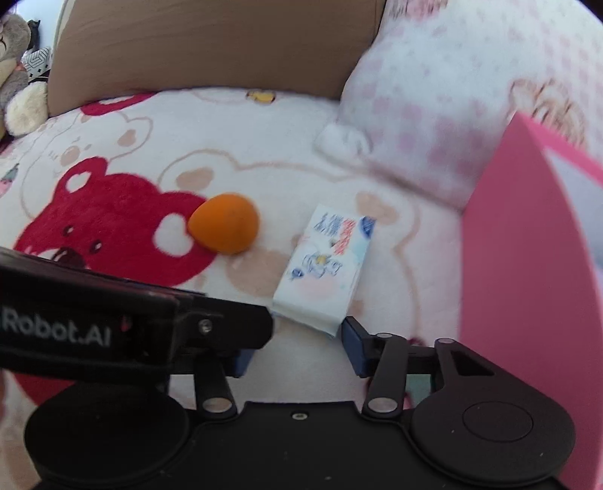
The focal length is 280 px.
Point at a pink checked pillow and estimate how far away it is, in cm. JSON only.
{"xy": [452, 94], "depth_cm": 17.0}
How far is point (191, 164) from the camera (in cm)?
23.5
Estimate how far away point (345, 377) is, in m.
0.145
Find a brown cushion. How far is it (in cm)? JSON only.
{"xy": [207, 42], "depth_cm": 25.4}
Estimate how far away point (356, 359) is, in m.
0.109
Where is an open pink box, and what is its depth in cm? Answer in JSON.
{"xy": [528, 302], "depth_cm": 9.0}
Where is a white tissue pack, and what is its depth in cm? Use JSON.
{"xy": [324, 264], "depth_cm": 16.6}
